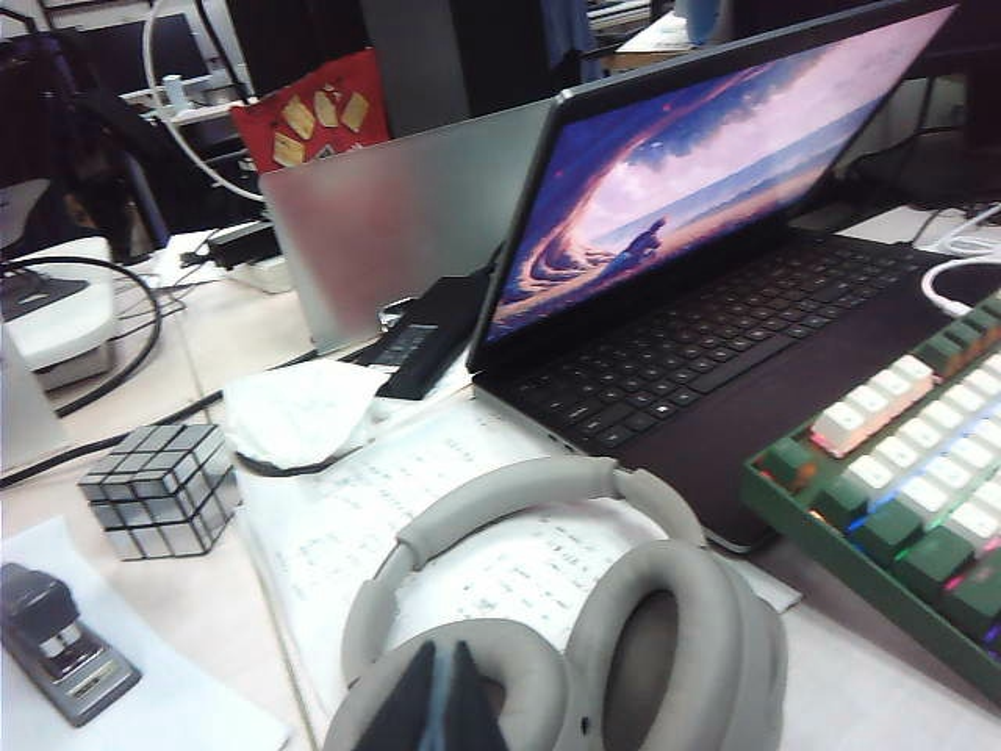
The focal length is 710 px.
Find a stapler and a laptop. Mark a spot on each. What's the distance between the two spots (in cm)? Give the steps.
Stapler: at (82, 673), depth ≈ 33.5 cm
Laptop: at (665, 327), depth ≈ 52.7 cm
Gap across the image ≈ 36.2 cm
Depth gap = 52.7 − 33.5 = 19.2 cm
Total distance = √(gap across the image² + depth gap²) = √(36.2² + 19.2²) = 41.0 cm
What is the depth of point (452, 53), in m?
0.695
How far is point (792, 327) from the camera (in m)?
0.497
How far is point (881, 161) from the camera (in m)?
0.795
